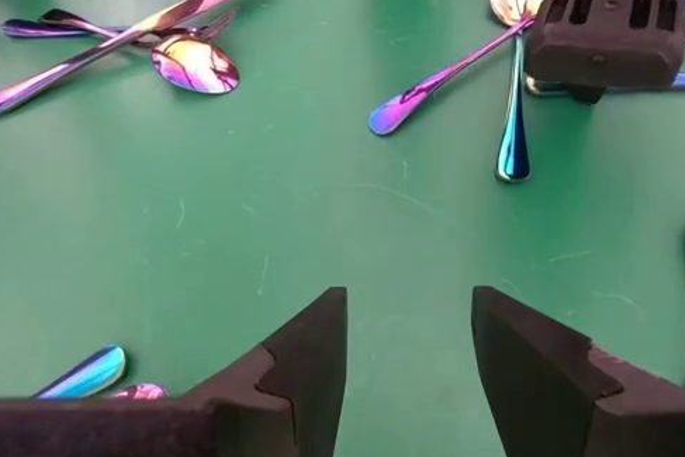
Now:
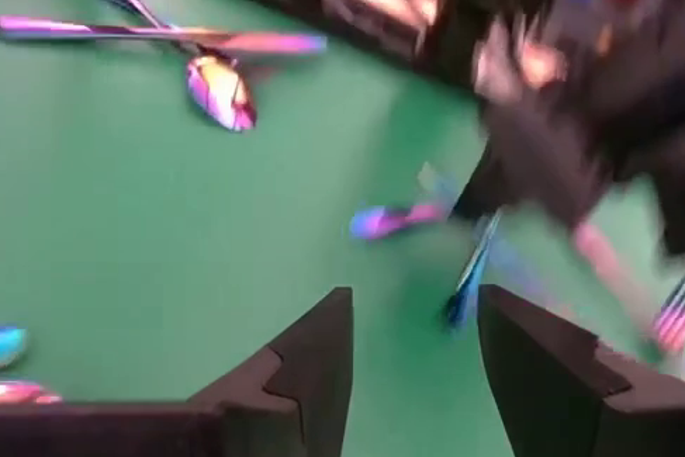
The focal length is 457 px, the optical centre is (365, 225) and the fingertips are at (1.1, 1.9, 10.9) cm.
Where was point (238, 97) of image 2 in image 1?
[217, 63]
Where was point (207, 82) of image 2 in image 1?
[179, 62]
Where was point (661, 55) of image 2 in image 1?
out of view
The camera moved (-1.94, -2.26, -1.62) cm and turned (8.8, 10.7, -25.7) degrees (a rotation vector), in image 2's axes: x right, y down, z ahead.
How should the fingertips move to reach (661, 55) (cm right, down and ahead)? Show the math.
Same point in image 1: out of view, so can't triangulate
Depth by eye ≈ 18.3 cm
Right of the camera ≈ 12.0 cm
Down from the camera ≈ -6.9 cm
From the fingertips = (right, down, depth) - fingertips = (12.0, -6.9, 18.3) - (1.1, 1.9, 10.9) = (10.9, -8.8, 7.4) cm
Between the fingers? no
